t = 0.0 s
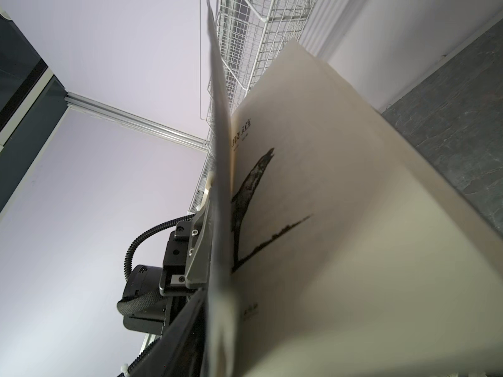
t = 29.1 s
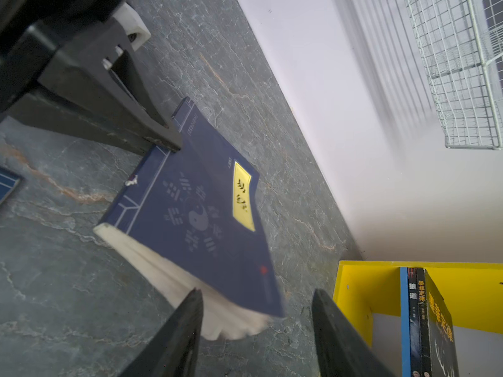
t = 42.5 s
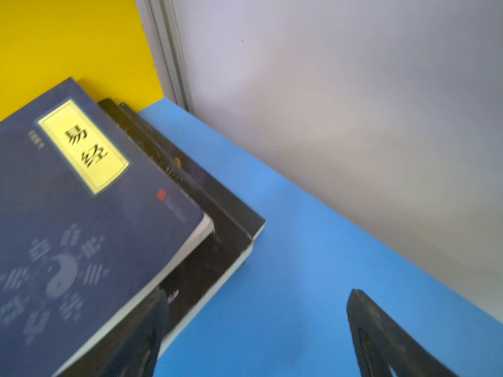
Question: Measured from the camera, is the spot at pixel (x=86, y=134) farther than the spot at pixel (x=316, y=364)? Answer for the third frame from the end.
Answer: yes

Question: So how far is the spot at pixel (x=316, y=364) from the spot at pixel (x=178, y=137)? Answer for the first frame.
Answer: ~34.0 inches

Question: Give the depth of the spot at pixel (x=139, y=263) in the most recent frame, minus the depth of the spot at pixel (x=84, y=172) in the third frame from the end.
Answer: -24.7 inches

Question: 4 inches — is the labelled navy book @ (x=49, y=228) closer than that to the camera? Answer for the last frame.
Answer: no

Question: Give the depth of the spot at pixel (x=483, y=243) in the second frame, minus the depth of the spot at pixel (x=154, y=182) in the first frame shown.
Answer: -12.1 inches

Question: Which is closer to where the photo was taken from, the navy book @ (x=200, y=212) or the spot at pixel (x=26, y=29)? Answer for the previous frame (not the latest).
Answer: the spot at pixel (x=26, y=29)

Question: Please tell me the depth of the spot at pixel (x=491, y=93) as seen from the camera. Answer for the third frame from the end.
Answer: ~10.4 inches

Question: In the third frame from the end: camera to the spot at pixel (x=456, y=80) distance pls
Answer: ~12.5 inches

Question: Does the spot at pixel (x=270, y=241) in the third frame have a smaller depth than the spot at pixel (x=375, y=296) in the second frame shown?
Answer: yes

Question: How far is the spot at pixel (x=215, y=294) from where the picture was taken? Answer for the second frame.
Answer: ~5.2 inches

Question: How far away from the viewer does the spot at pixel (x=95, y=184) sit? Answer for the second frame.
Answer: ~8.3 inches

